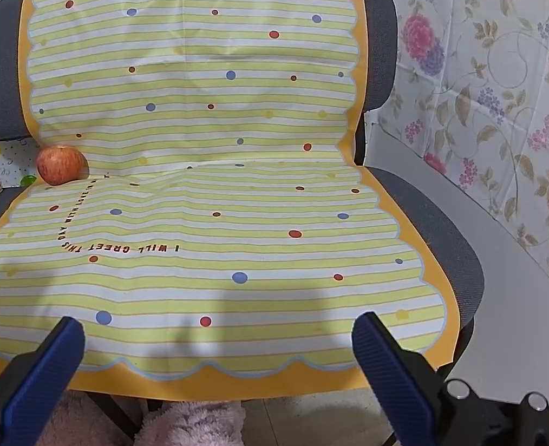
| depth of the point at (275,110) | 524 mm |
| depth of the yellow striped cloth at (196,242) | 350 mm |
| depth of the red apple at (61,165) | 445 mm |
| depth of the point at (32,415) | 56 mm |
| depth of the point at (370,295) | 313 mm |
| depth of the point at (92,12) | 378 mm |
